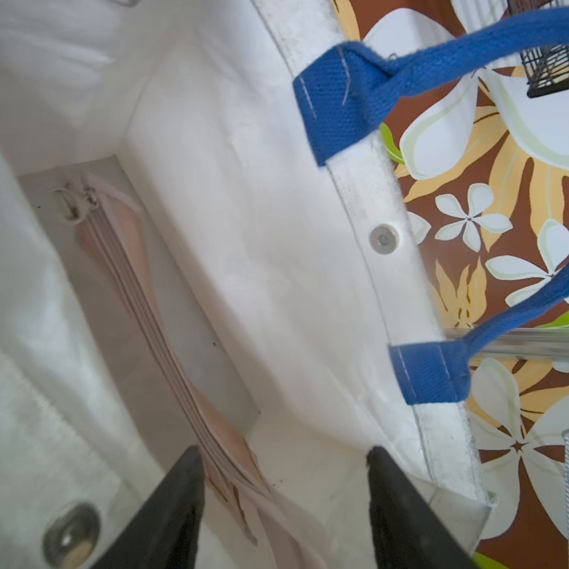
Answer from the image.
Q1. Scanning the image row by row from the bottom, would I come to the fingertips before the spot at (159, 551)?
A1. No.

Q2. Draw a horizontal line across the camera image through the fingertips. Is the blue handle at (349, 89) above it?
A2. Yes.

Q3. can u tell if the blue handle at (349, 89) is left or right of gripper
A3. The blue handle at (349, 89)? right.

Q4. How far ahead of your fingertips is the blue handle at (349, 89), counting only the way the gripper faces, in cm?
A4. Roughly 9.7 cm ahead of the tips.

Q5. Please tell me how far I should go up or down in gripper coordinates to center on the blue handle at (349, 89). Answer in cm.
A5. You'd move 9.6 cm up.

